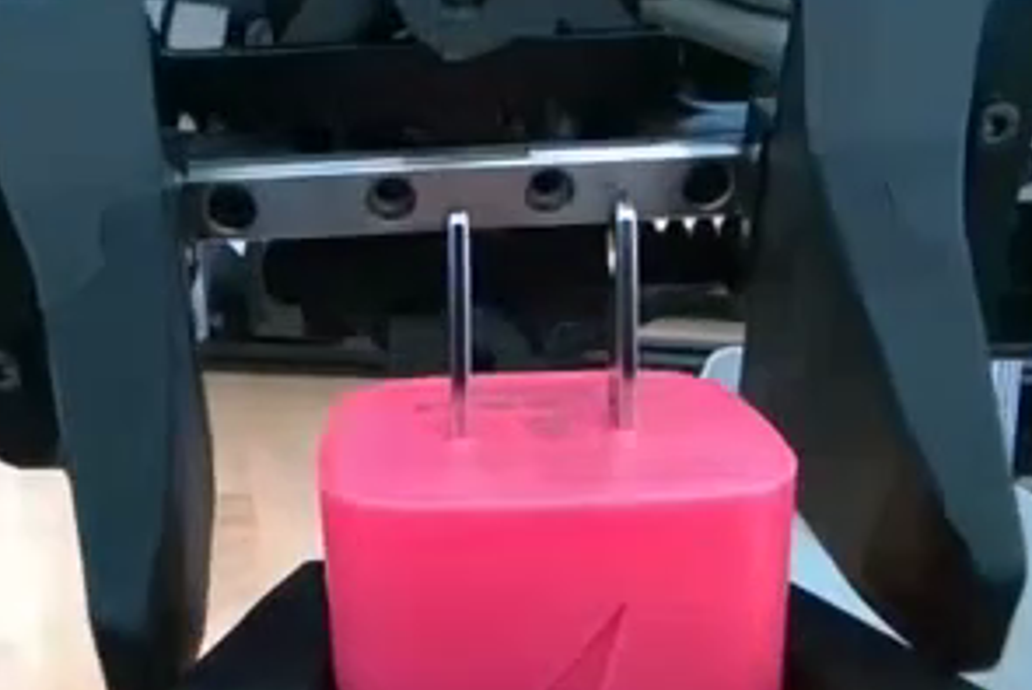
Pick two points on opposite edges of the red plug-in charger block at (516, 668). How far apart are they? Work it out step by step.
Real size ≈ 3.1 cm
Endpoints: (334, 668), (781, 668)
Size in pixels = 781 − 334 = 447 px
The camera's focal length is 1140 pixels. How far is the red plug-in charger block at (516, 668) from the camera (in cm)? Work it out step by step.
Depth = focal length × real size ÷ size in pixels = 1140 × 3.1 ÷ 447 = 7.9 cm
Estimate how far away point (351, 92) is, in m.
0.144
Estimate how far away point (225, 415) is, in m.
0.503
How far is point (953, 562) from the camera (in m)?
0.085
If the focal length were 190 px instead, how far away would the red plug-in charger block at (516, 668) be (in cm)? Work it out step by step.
Depth = focal length × real size ÷ size in pixels = 190 × 3.1 ÷ 447 = 1.3 cm
